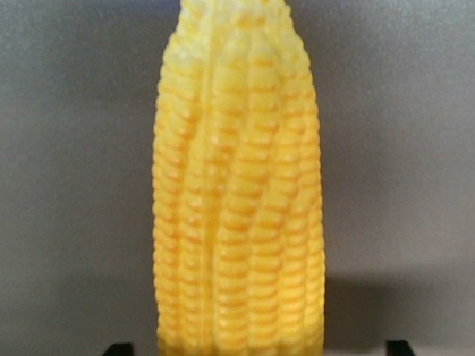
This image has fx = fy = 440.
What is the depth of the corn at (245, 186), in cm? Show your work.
Real span ≈ 4.4 cm
Opposite edges: (153, 188), (321, 186)
Apparent span = √((321 − 153)² + (188 − 186)²) = 168 px
Depth = focal length × real span ÷ apparent span = 440 × 4.4 ÷ 168 = 11.5 cm
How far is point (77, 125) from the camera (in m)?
0.134
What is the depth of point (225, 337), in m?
0.115
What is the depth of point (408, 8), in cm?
12.3
